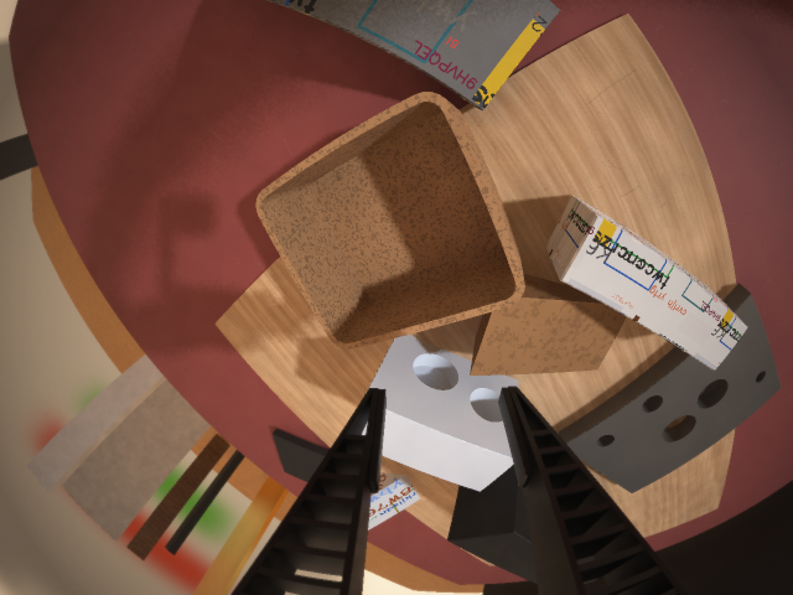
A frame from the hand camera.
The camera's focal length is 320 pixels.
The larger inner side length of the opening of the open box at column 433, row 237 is 8.9 cm.
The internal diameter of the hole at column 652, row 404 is 1.6 cm.
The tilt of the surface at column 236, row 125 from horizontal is 0°.
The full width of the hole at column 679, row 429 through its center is 3.1 cm.
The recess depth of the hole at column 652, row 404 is 0.8 cm.
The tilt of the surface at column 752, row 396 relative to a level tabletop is 0°.
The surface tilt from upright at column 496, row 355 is 68°.
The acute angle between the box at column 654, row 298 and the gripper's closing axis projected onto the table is 20°.
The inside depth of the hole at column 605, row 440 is 0.8 cm.
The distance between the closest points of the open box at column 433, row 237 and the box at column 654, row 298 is 1.5 cm.
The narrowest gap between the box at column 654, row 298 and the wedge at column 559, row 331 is 0.6 cm.
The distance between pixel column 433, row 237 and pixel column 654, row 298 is 11.3 cm.
